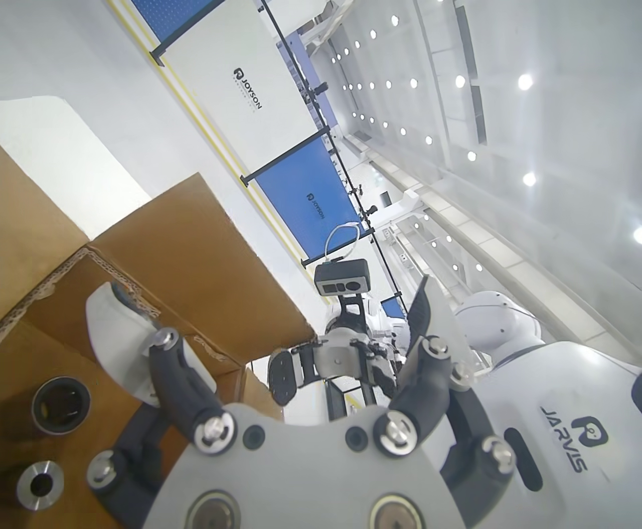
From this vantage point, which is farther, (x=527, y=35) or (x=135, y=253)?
(x=527, y=35)

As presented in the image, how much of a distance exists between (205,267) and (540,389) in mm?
424

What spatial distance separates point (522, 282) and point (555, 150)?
2.561m

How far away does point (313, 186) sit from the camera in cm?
285.1

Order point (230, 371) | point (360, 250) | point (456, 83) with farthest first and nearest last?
point (456, 83), point (360, 250), point (230, 371)

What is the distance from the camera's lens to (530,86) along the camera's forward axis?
351.9cm

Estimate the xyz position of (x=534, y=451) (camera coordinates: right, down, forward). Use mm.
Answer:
(260, 208, 246)

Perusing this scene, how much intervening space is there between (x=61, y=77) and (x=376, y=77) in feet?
24.772

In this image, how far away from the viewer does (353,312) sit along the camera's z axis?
35.8cm

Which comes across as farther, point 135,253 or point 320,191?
point 320,191

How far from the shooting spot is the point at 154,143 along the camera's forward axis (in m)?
1.716

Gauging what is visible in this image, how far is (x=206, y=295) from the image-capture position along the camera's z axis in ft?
0.816

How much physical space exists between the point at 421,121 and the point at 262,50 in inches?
214.61

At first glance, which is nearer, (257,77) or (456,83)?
(257,77)

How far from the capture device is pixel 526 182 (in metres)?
4.438

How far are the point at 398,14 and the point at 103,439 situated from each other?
7638 mm

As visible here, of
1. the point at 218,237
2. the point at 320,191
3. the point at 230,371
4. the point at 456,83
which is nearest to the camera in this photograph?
the point at 218,237

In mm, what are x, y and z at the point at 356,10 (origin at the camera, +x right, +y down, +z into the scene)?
(1270, -6558, 5651)

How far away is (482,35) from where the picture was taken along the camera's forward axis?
3.689 metres

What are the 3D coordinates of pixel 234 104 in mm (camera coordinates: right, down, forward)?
(-714, -1635, 2329)

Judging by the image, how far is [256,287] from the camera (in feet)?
0.822

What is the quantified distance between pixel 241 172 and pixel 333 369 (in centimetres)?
290.5

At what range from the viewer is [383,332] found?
380mm
